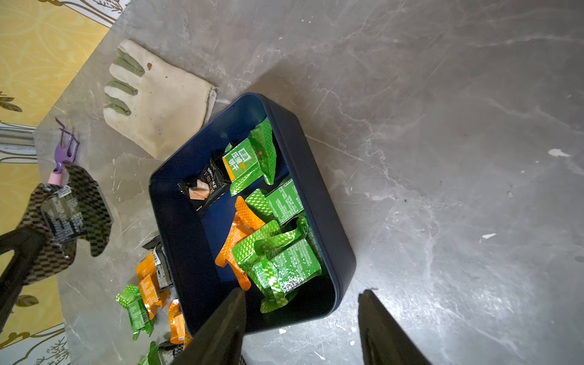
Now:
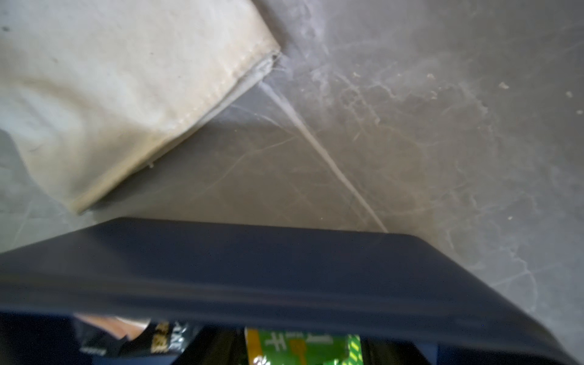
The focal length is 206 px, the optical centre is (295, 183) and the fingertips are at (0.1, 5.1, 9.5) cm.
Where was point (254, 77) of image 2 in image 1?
[213, 100]
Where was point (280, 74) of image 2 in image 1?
[219, 93]
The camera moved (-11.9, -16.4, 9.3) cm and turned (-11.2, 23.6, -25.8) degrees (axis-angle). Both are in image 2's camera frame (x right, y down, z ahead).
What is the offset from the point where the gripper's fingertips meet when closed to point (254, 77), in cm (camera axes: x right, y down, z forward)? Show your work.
In image 1: (213, 100)
Lens distortion: small
Without the rotation = (213, 100) rotated by (11.2, -23.6, 25.8) degrees = (151, -49)
Parallax in y = -49 − 77 = -126 px
Pixels from centre = -49 − 183 = -232 px
Depth = (focal length × move down − pixels from centre × move ahead) ÷ parallax = (206 × (-16.4) − (-232) × 9.3) ÷ (-126) = (-3378.4 − (-2157.6)) ÷ (-126) = -1220.8 ÷ (-126) = 9.7 cm
Right of the camera ≈ -1.9 cm
Down from the camera ≈ -4.6 cm
From the fingertips = (right, down, depth) − fingertips = (-1.9, -4.6, 9.7) − (0.1, 5.1, 9.5) = (-2.0, -9.7, 0.2) cm
Between the fingers? no
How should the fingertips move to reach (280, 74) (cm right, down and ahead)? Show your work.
In image 1: (219, 93)
Lens distortion: small
Without the rotation = (219, 93) rotated by (11.2, -23.6, 25.8) degrees = (165, -51)
Parallax in y = -51 − 74 = -125 px
Pixels from centre = -51 − 183 = -234 px
Depth = (focal length × move down − pixels from centre × move ahead) ÷ parallax = (206 × (-16.4) − (-234) × 9.3) ÷ (-125) = (-3378.4 − (-2176.2)) ÷ (-125) = -1202.2 ÷ (-125) = 9.6 cm
Right of the camera ≈ -0.7 cm
Down from the camera ≈ -4.8 cm
From the fingertips = (right, down, depth) − fingertips = (-0.7, -4.8, 9.6) − (0.1, 5.1, 9.5) = (-0.8, -9.9, 0.1) cm
Between the fingers? no
